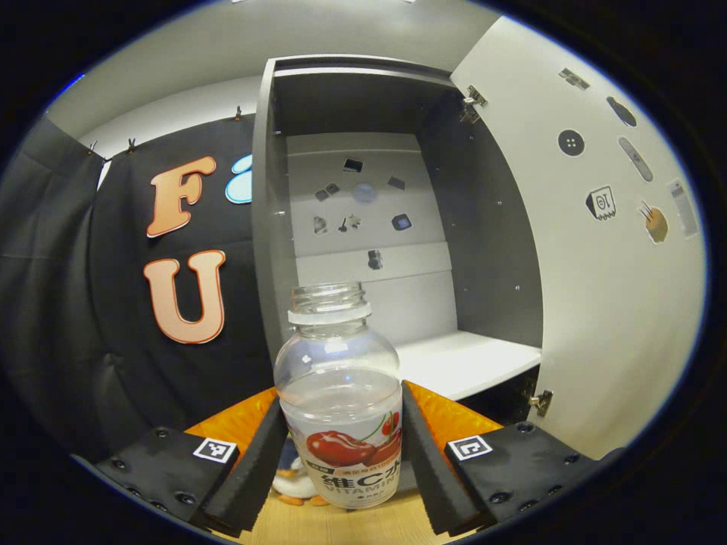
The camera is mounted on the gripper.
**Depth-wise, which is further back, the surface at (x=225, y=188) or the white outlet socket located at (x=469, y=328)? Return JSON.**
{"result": null}

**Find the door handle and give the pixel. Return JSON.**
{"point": null}

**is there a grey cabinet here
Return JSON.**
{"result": true}

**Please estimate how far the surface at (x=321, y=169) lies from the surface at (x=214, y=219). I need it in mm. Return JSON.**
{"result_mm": 402}

